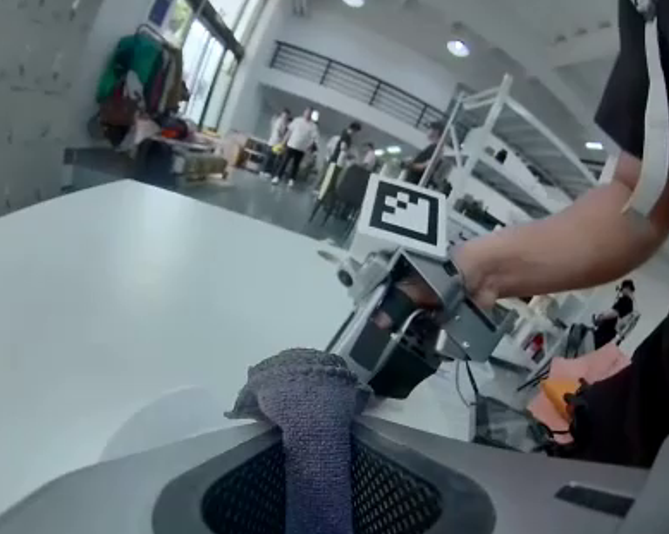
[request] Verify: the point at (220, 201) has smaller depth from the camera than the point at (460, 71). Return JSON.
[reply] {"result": true}
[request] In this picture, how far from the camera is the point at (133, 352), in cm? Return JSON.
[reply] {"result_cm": 16}
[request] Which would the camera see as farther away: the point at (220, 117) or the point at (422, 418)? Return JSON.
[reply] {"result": "point at (220, 117)"}
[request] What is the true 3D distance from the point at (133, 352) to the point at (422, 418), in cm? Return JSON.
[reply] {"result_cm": 27}
